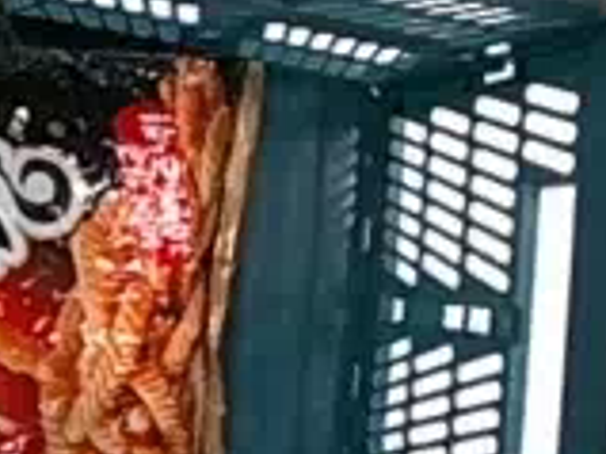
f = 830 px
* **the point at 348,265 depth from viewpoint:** 347 millimeters.
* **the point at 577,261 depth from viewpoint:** 239 millimeters.
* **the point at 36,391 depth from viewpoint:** 242 millimeters.
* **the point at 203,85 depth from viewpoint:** 281 millimeters.
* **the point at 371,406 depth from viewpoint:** 336 millimeters.
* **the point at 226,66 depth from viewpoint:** 299 millimeters.
